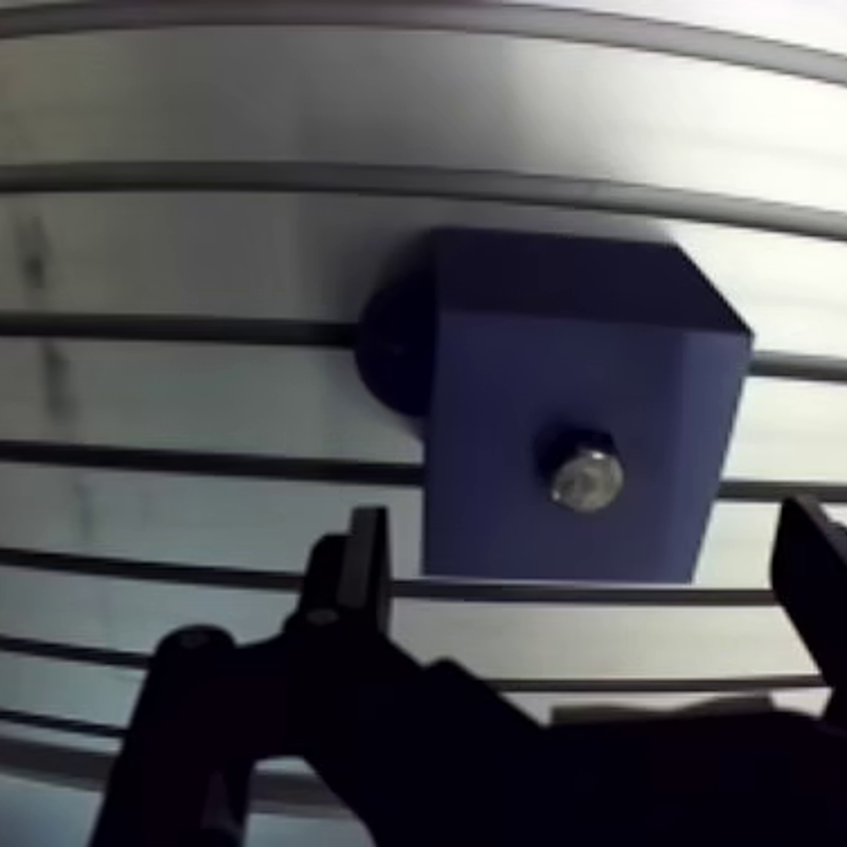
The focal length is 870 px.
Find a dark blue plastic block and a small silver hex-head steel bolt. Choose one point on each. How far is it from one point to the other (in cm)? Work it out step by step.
Dark blue plastic block: at (532, 339), depth ≈ 19.3 cm
Small silver hex-head steel bolt: at (584, 478), depth ≈ 20.3 cm
Difference in the image plane ≈ 3.5 cm
Depth difference = 20.3 - 19.3 = 1.0 cm
Distance = √(difference in the image plane² + depth difference²) = √(3.5² + 1.0²) = 3.6 cm
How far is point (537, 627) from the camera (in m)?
0.329
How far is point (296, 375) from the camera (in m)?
0.275
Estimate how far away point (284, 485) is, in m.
0.296
